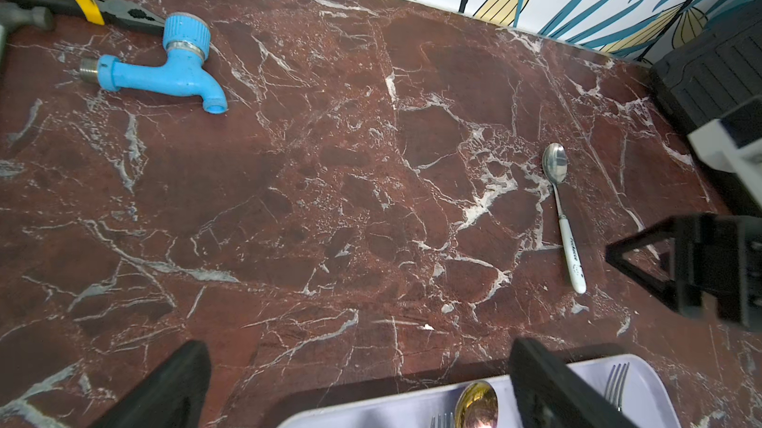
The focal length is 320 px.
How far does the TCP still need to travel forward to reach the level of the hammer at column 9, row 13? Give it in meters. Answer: 0.224 m.
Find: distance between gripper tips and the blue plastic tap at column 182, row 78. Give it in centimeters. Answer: 26.6 cm.
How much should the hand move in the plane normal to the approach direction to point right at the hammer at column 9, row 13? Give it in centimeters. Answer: 28.6 cm left, 8.0 cm up.
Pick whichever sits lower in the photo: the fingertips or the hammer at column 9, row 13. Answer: The fingertips.
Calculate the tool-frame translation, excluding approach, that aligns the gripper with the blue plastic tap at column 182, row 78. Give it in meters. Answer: 0.152 m left, 0.033 m up.
